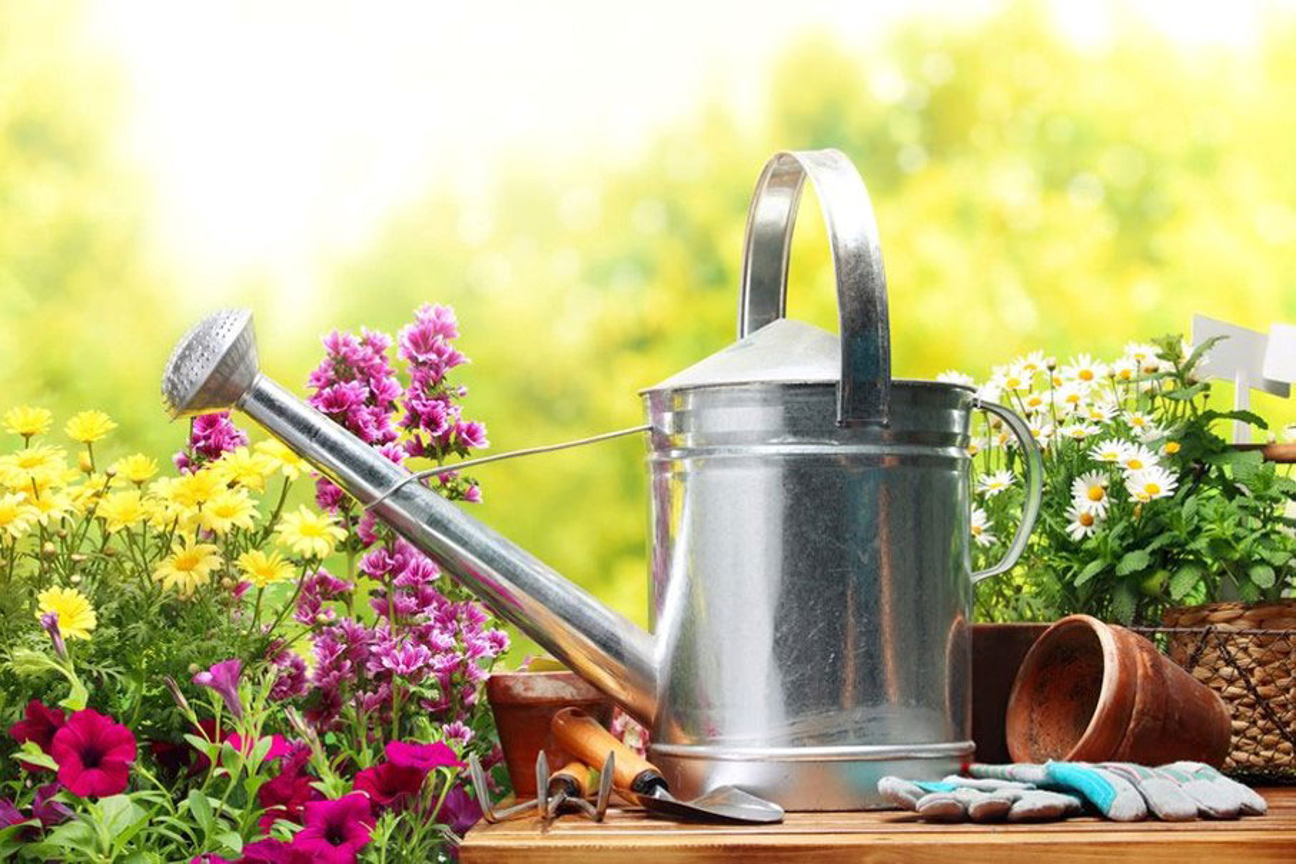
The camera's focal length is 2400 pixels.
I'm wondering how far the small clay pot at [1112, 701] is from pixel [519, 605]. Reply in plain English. Straight-line distance, pixel [519, 605] to the small clay pot at [1112, 701]: 0.36 metres.
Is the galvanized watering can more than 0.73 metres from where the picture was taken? Yes
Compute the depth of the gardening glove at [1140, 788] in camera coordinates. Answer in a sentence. Seen from the camera, the gardening glove at [1140, 788] lies at a depth of 1.36 metres.
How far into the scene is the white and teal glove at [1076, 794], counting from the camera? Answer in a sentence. From the viewpoint of this photo, the white and teal glove at [1076, 794] is 1.38 metres away.
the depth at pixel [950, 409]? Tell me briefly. From the lens, pixel [950, 409] is about 1.44 metres away.
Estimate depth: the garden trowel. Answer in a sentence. The distance between the lens and the garden trowel is 1.40 metres.
